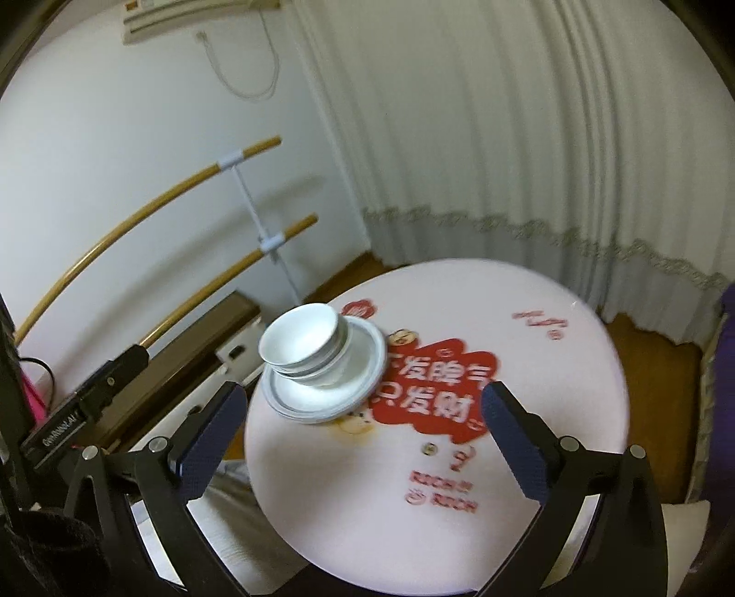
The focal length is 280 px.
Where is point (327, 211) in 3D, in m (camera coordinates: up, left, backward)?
(0.639, 0.240, -1.892)

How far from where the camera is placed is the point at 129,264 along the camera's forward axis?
1091 millimetres

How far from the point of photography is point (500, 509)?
0.702ft

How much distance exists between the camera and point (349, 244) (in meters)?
2.089

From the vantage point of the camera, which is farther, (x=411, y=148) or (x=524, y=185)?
(x=411, y=148)

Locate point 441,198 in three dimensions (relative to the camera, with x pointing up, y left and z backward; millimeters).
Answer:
(546, -413, -1367)

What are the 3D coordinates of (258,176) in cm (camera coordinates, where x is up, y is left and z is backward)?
(76.2, 62.5, -150.0)

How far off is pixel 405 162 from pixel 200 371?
58.78 inches

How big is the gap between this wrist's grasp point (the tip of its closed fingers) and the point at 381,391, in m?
0.287

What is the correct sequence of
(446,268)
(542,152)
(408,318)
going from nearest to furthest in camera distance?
1. (408,318)
2. (446,268)
3. (542,152)

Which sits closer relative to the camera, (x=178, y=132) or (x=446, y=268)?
(x=446, y=268)

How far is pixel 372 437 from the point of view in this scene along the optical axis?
343 mm

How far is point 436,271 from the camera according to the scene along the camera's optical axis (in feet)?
1.916

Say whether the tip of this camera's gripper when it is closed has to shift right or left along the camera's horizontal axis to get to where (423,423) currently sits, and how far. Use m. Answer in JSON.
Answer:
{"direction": "right", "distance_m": 0.078}

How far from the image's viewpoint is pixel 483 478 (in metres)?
0.252

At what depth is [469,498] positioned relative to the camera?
24.0 centimetres

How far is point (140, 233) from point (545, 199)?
1.937 m

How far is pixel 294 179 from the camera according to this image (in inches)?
65.55

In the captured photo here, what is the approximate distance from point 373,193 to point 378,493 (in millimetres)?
1665

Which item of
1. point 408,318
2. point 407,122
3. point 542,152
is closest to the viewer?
point 408,318

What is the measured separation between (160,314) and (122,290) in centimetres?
27.0

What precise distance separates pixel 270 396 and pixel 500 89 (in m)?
1.255

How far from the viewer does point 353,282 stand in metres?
2.027

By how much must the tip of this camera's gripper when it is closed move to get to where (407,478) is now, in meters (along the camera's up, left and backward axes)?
(-0.172, -0.052, -0.155)

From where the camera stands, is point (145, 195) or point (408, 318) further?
point (145, 195)

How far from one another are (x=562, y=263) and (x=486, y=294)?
0.905 m

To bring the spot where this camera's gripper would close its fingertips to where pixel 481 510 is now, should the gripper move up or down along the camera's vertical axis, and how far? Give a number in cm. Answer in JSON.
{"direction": "down", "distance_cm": 18.7}
